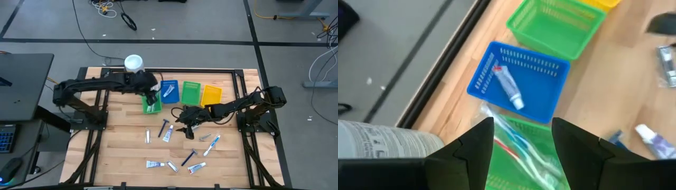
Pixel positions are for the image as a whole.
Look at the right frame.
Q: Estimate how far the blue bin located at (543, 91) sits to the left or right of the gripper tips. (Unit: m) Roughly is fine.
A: 0.06 m to the right
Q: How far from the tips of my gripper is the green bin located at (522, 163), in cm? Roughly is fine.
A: 18 cm
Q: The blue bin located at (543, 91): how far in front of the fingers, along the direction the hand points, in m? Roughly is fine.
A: 0.22 m
